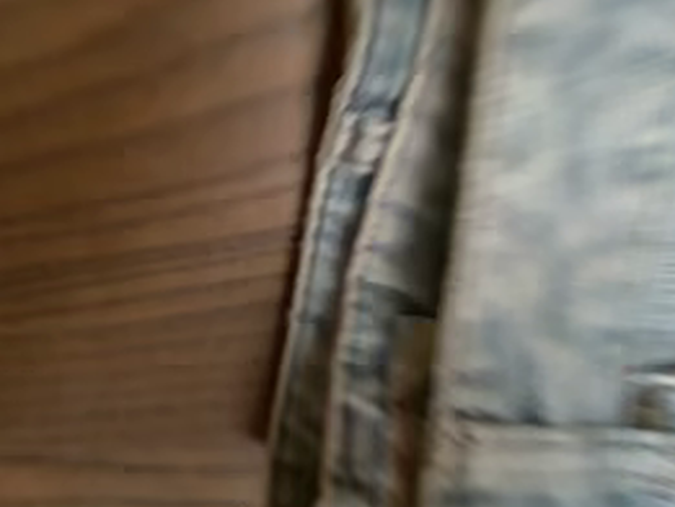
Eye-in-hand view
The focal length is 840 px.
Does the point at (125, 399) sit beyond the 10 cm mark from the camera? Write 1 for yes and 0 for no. 1
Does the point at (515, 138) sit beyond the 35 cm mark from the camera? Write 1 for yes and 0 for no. 0
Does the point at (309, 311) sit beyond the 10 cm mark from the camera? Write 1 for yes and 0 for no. 1
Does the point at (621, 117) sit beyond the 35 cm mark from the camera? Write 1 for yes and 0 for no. 0
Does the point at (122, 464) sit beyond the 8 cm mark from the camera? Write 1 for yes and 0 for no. 1
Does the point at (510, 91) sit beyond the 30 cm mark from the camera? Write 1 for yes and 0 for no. 0
